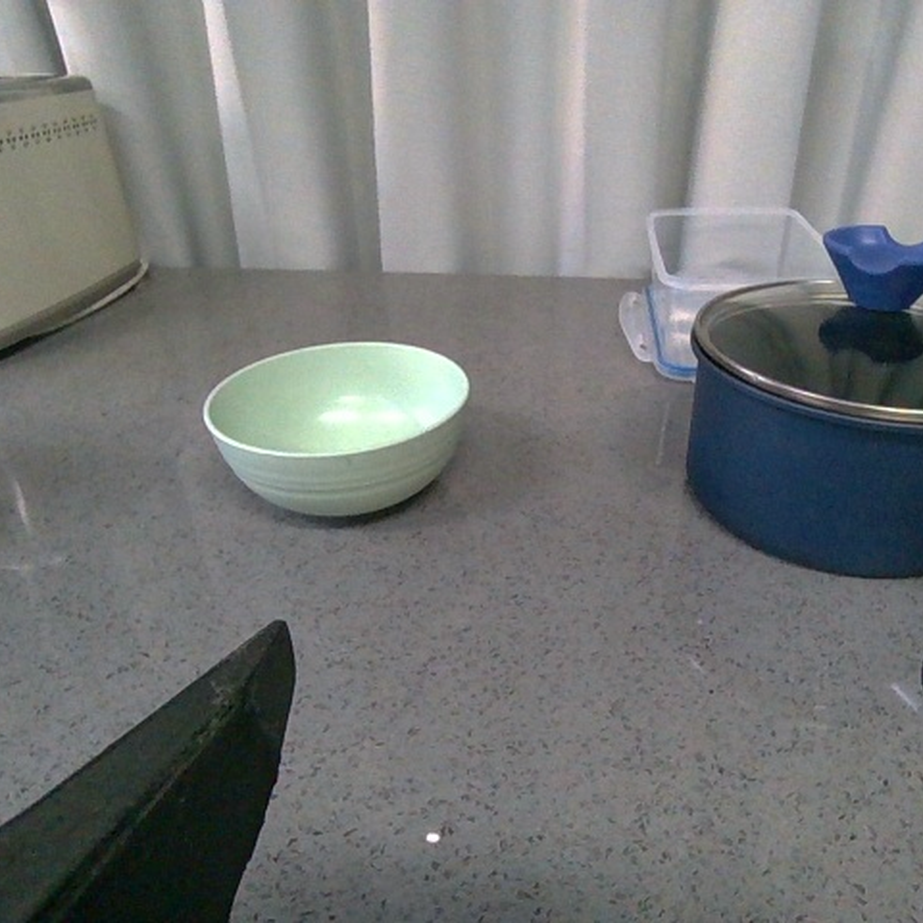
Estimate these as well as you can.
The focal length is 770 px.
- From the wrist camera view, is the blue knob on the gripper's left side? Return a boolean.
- false
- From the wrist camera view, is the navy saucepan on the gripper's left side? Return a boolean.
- false
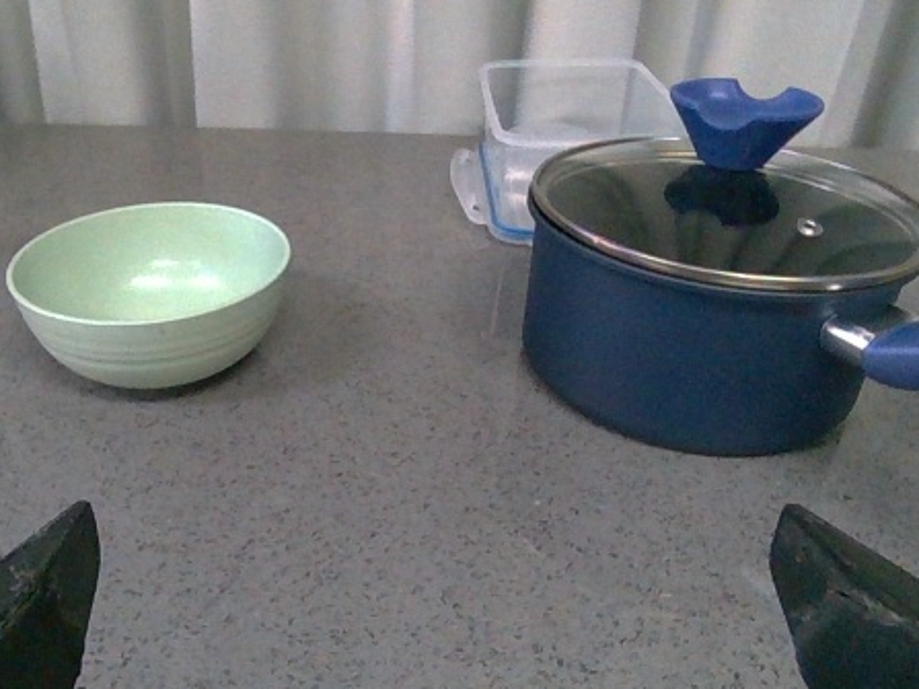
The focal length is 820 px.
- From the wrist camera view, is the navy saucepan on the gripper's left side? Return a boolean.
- false
